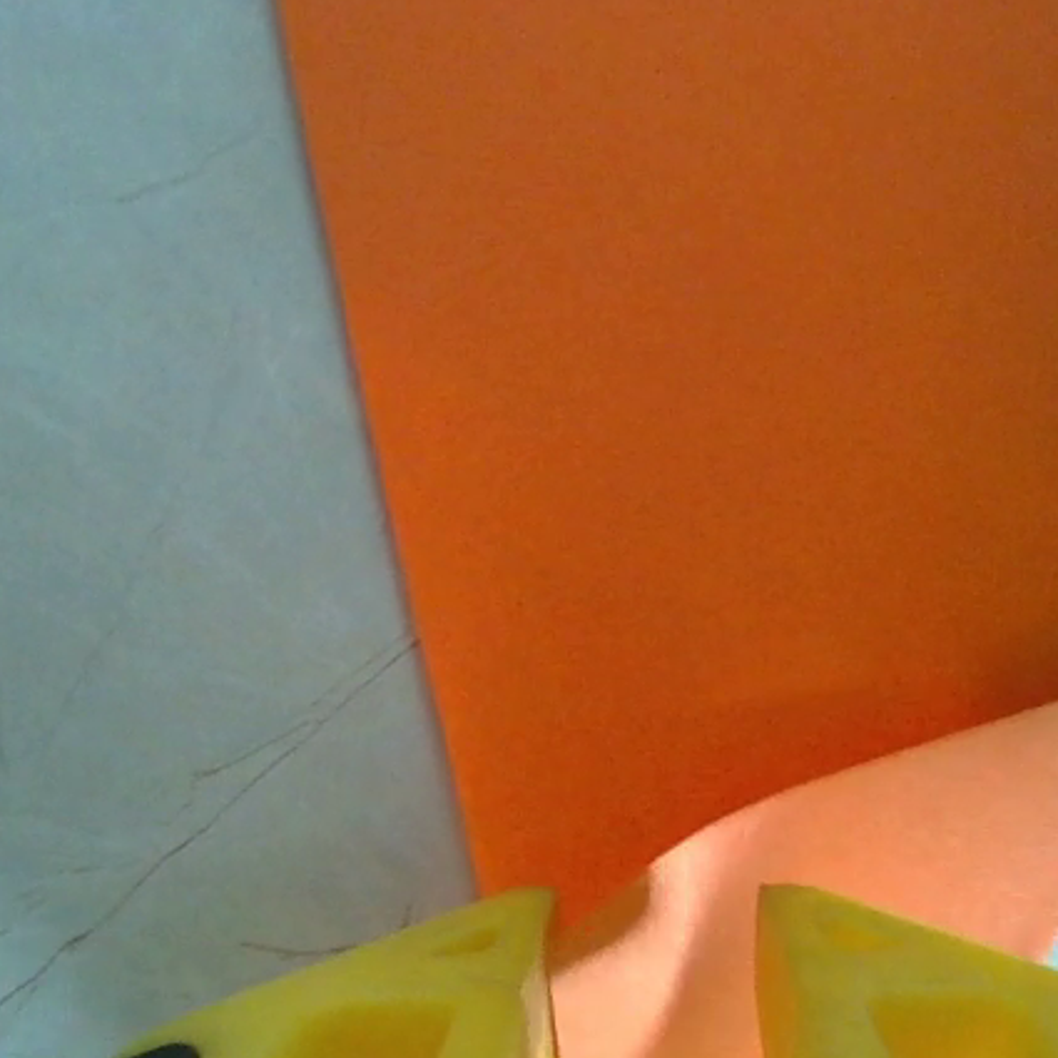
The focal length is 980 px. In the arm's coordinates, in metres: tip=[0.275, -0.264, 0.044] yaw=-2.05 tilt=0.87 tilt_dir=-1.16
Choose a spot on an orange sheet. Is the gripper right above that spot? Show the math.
Orange sheet: at (767, 332)
Where the gripper would land: (530, 908)
Gap right in the picture ~ 0.016 m
Gap up in the picture ~ 0.065 m
Picture right, in the arm's axes = (cos(yaw), sin(yaw)) = (cos(-2.05), sin(-2.05)) = (-0.461, -0.887)
Picture up, in the arm's axes = (-sin(yaw), cos(yaw)) = (0.887, -0.461)
Move = gap right * picture right + gap up * picture up = 0.016 * (-0.461, -0.887) + 0.065 * (0.887, -0.461) = (0.050, -0.044) m
Target = tip + move = (0.275, -0.264) + (0.050, -0.044) = (0.325, -0.308) m
Distance to move = sqrt(0.050**2 + (-0.044)**2) = 0.067 m
Lined up (within 0.02 m)? 0.067 >= 0.02, so no
